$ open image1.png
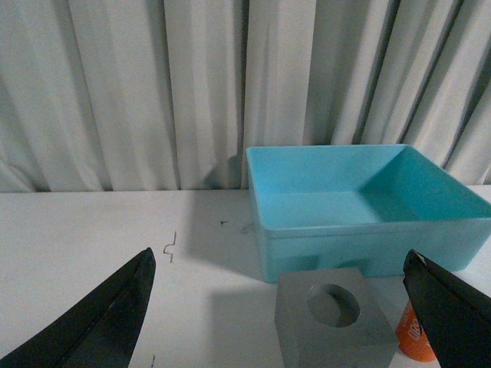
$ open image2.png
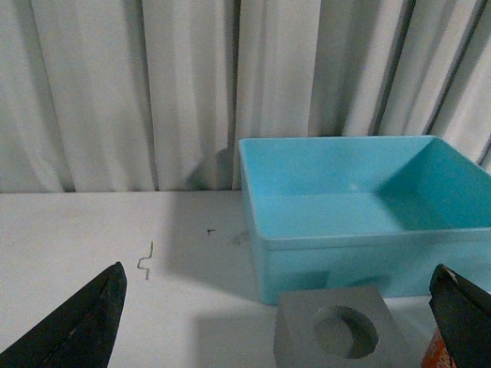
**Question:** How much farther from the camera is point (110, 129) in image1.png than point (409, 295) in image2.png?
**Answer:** 10.3 cm

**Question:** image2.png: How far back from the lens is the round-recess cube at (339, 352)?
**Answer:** roughly 29.2 cm

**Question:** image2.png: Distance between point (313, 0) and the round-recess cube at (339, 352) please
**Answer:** roughly 40.5 cm

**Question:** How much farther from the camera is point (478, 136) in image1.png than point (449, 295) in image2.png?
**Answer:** 49.8 cm

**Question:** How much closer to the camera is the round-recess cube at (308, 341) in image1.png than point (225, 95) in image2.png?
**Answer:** 27.5 cm

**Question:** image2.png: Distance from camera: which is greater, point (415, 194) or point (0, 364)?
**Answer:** point (415, 194)

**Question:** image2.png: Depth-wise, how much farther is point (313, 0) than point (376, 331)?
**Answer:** roughly 17.7 cm

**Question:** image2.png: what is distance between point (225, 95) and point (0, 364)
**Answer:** roughly 50.1 cm

